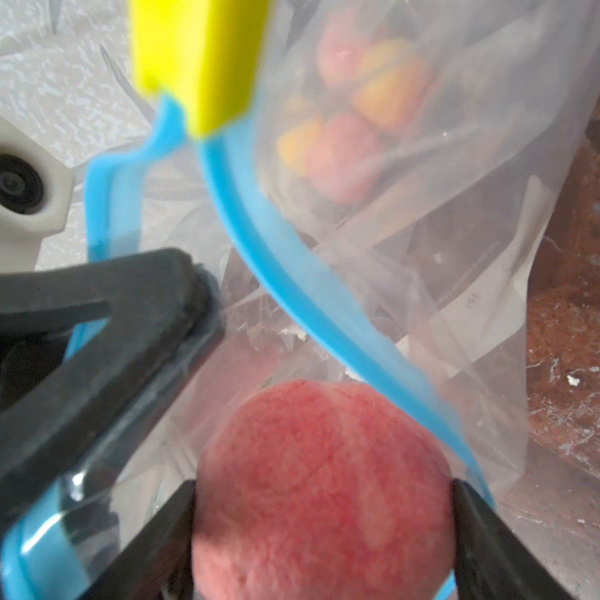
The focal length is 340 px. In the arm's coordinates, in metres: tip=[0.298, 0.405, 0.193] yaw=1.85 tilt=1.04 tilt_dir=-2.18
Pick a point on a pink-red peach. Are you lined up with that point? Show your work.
Pink-red peach: at (320, 492)
Where the gripper would land if lowered vertically: (323, 494)
Offset right in the image ≈ 0.016 m
Offset up in the image ≈ 0.006 m
Image right, in the arm's axes = (cos(yaw), sin(yaw)) = (cos(1.85), sin(1.85)) = (-0.276, 0.961)
Image up, in the arm's axes = (-sin(yaw), cos(yaw)) = (-0.961, -0.276)
Move = offset right × image right + offset up × image up = 0.016 × (-0.276, 0.961) + 0.006 × (-0.961, -0.276) = (-0.010, 0.014) m
Target = tip + move = (0.298, 0.405) + (-0.010, 0.014) = (0.288, 0.419) m
Distance to move = √((-0.010)² + 0.014²) = 0.017 m
Lined up (within 0.02 m)? 0.017 < 0.02, so yes
